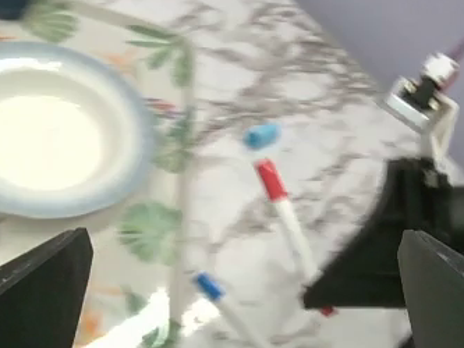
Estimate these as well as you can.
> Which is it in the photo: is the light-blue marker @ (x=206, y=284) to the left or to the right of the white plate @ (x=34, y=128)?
right
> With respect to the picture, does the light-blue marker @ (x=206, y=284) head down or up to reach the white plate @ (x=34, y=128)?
up
